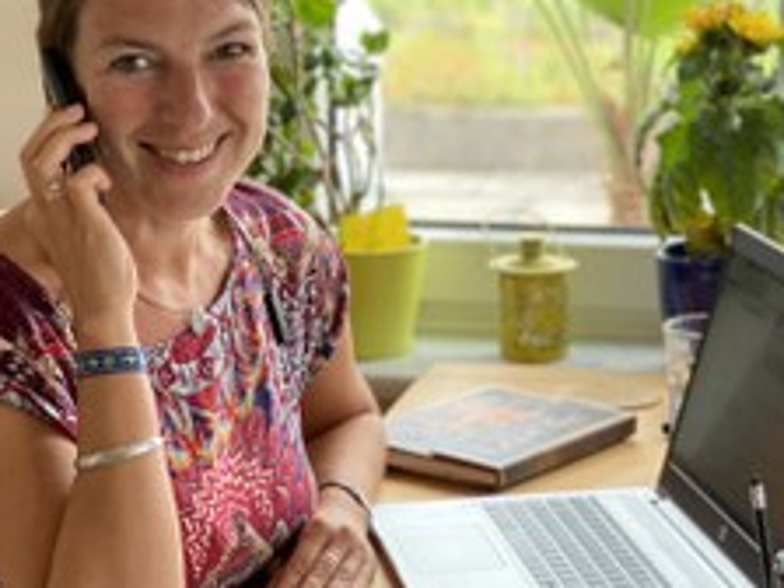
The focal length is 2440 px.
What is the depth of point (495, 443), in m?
2.327
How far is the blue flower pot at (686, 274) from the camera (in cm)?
260.2
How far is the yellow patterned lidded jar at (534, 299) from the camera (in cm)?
290.2
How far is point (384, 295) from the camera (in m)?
2.918
